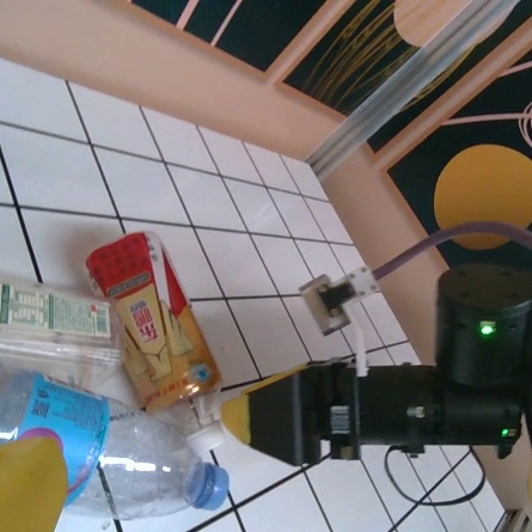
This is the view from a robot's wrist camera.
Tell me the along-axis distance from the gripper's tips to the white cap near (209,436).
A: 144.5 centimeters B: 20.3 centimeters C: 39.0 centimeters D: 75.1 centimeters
B
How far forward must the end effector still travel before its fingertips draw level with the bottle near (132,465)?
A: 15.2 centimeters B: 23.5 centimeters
A
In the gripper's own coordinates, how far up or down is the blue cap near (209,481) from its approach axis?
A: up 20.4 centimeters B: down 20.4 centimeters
B
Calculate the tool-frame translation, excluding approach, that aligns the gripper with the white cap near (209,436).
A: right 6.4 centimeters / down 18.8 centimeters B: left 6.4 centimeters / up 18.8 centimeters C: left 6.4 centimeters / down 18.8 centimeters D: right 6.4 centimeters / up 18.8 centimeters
C
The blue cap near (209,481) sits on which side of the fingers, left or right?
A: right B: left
B
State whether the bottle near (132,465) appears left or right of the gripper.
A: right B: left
B
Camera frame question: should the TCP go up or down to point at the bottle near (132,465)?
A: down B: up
A
